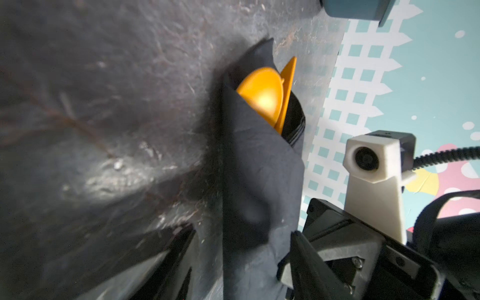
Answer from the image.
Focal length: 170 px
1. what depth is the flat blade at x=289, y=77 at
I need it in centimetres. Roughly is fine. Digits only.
10
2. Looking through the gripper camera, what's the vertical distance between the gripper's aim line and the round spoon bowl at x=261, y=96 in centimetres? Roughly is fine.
up: 7
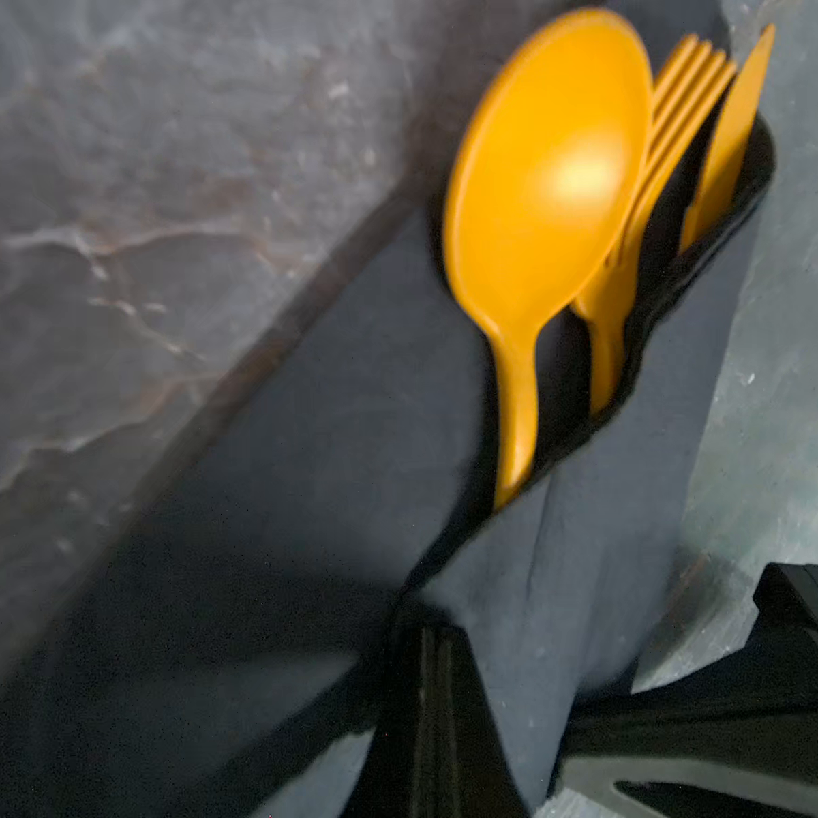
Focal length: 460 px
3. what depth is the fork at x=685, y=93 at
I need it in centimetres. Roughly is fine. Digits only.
9
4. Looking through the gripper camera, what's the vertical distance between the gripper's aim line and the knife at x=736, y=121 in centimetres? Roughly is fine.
up: 9
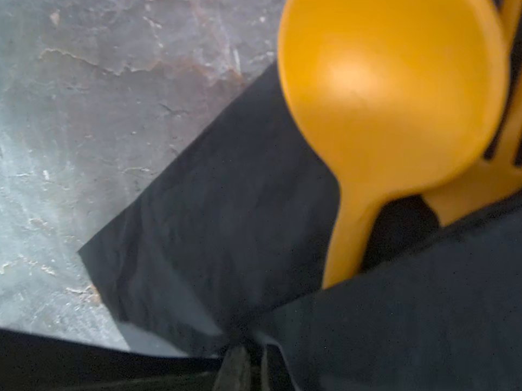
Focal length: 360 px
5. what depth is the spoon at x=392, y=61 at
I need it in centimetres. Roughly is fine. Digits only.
6
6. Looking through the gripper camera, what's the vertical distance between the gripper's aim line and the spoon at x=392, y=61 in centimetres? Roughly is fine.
up: 7
